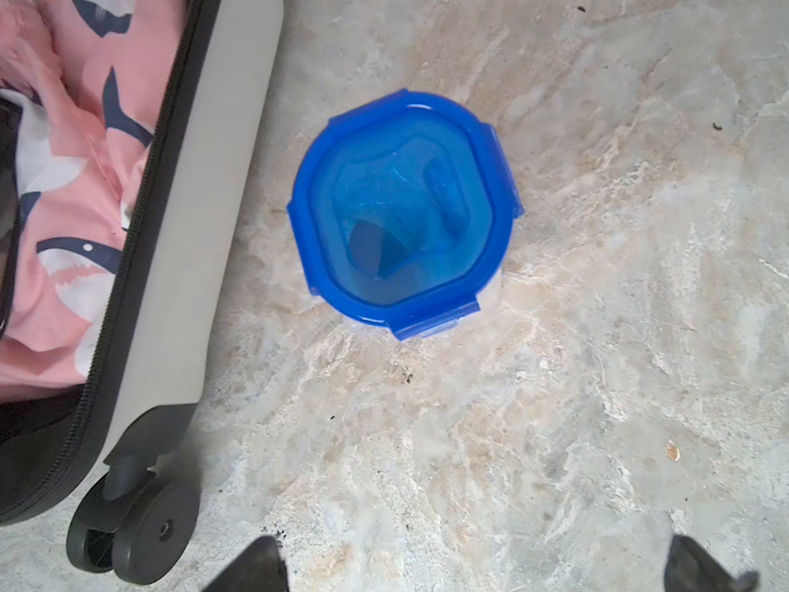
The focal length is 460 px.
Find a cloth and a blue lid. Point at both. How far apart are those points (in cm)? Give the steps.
Cloth: at (70, 47), depth ≈ 29.1 cm
Blue lid: at (403, 210), depth ≈ 18.9 cm
Offset in the image plane ≈ 25.1 cm
Depth offset = 29.1 − 18.9 = 10.2 cm
Total distance = √(offset in the image plane² + depth offset²) = √(25.1² + 10.2²) = 27.1 cm
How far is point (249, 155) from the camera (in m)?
0.311
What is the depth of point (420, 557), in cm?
29.7
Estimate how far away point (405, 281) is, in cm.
17.8
